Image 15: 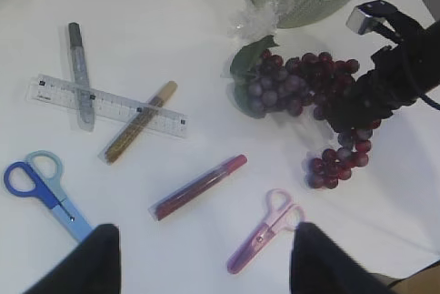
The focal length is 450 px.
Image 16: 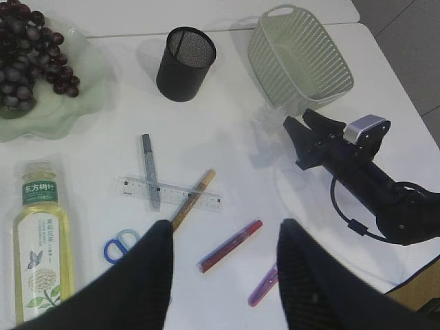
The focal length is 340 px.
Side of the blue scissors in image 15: left.
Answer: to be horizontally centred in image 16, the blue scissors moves right.
